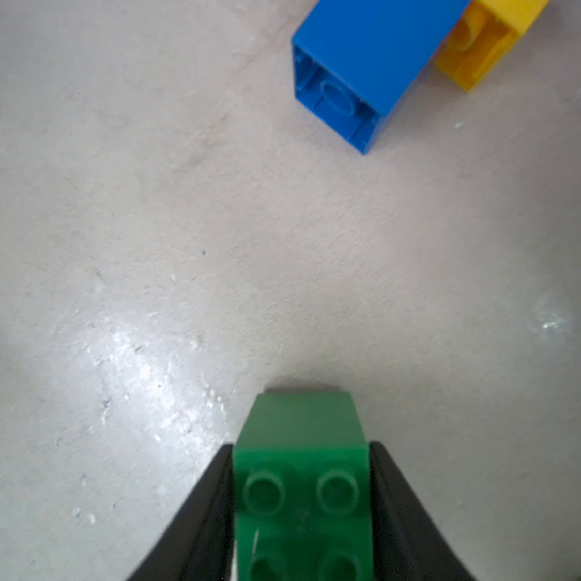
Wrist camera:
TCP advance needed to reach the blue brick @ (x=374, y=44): 5 cm
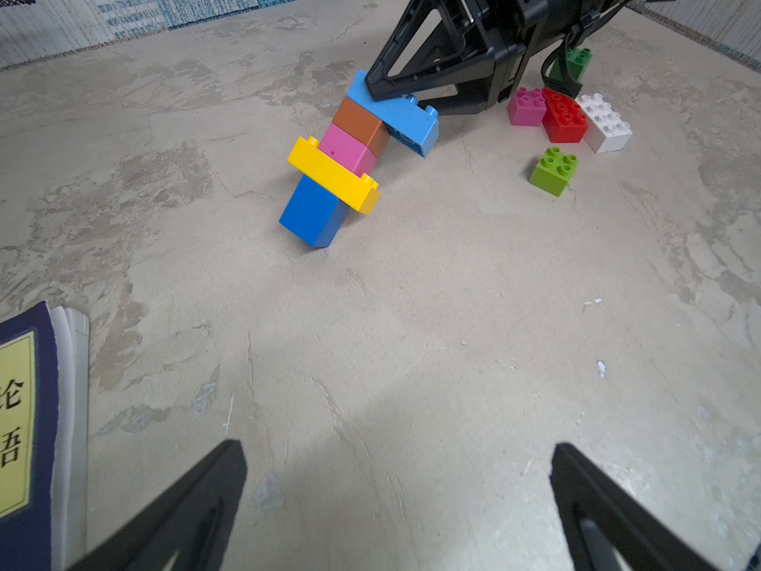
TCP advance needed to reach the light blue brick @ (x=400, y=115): 18 cm
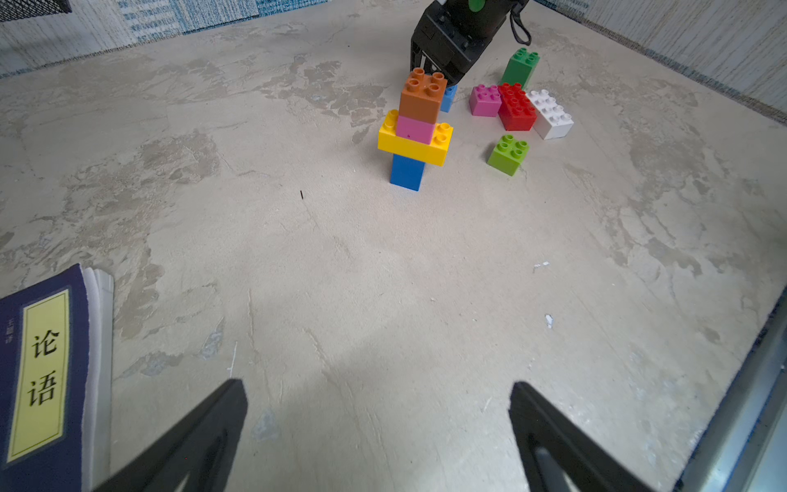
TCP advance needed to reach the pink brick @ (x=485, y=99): 32 cm
